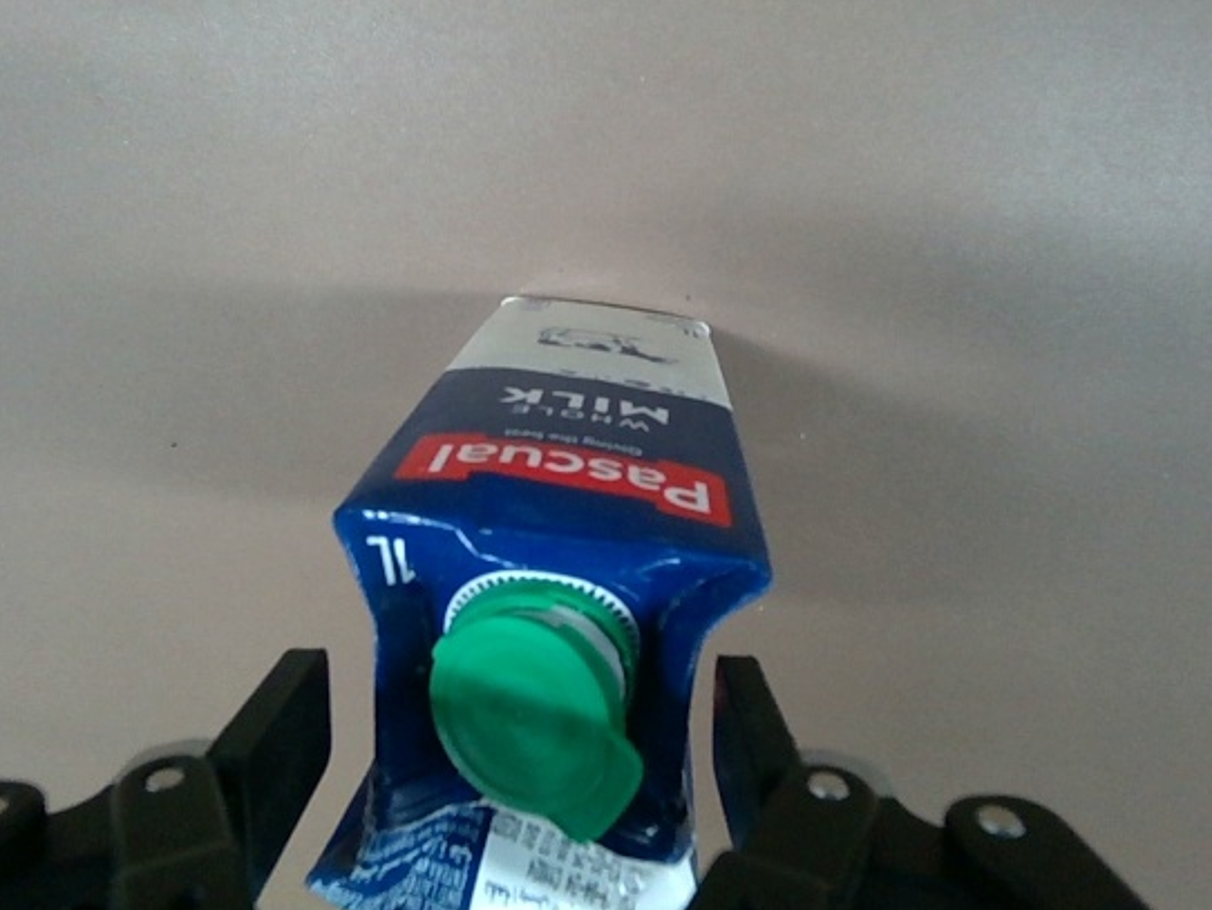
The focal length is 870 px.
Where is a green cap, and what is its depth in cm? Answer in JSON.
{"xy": [535, 660], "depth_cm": 12.3}
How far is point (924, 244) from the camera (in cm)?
30.1
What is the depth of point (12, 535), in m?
0.354
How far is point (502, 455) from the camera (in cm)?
15.5
